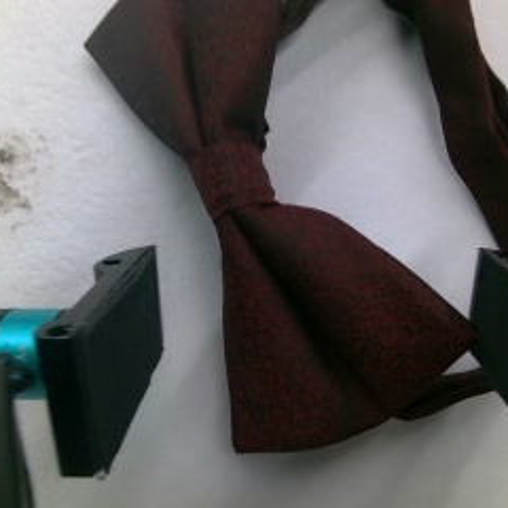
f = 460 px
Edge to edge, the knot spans 1.4 centimetres.
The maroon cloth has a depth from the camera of 8.3 centimetres.
